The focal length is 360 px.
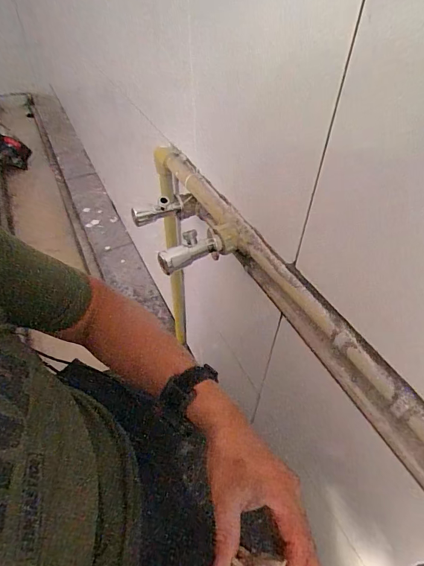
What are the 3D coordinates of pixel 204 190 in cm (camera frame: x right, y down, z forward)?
(-1.2, -14.5, 55.9)

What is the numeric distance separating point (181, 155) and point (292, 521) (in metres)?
0.55

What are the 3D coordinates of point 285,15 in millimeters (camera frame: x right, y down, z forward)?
(105, -381, 505)

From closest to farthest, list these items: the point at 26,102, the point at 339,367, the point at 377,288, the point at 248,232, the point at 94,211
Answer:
the point at 339,367
the point at 248,232
the point at 377,288
the point at 94,211
the point at 26,102

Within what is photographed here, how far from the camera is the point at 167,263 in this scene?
45.4 cm

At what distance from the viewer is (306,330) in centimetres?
42.8

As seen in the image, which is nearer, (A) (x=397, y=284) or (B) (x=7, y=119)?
(A) (x=397, y=284)

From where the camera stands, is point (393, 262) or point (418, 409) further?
point (393, 262)

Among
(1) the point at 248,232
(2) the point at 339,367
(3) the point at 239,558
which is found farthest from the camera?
(1) the point at 248,232

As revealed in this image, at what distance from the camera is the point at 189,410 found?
0.37 m

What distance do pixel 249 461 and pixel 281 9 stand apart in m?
0.59

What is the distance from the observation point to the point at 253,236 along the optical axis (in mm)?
475

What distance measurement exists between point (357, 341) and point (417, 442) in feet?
0.32

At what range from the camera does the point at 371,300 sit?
0.54 m

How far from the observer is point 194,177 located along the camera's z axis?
0.57 meters

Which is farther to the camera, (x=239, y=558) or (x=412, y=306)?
(x=412, y=306)

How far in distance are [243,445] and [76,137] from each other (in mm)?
2413

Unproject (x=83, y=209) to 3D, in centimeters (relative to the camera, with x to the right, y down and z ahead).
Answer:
(-51.3, -29.3, 142.1)

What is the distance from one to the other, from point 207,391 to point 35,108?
8.484 feet

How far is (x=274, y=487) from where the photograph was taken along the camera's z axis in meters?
0.30

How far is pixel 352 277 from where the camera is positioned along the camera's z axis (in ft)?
1.79

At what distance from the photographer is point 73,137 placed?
2279mm

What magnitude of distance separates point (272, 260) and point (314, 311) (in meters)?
0.08
